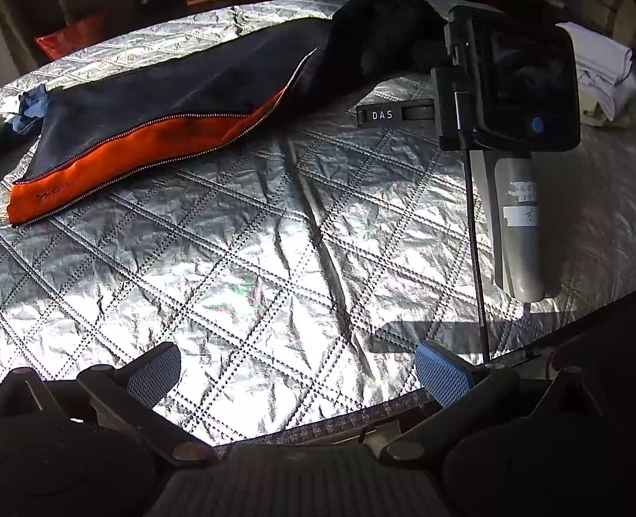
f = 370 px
Along the camera's viewing axis, the counter @ (251, 240) is 0.260 m out.
A string stretched from the zip teeth @ (139, 126) to the spot at pixel (275, 23) would measure 0.345 m.
The camera is separated from the spot at pixel (91, 271) by 0.242 m.
As far as I can tell, the zip teeth @ (139, 126) is 0.282 m from the camera.
The estimated depth of the spot at pixel (83, 306) from the camera is 0.226 m.
Looking at the spot at pixel (458, 112) and the spot at pixel (315, 14), what sits nearer the lens is the spot at pixel (458, 112).
The estimated depth of the spot at pixel (275, 23) from the camera is 0.491 m.
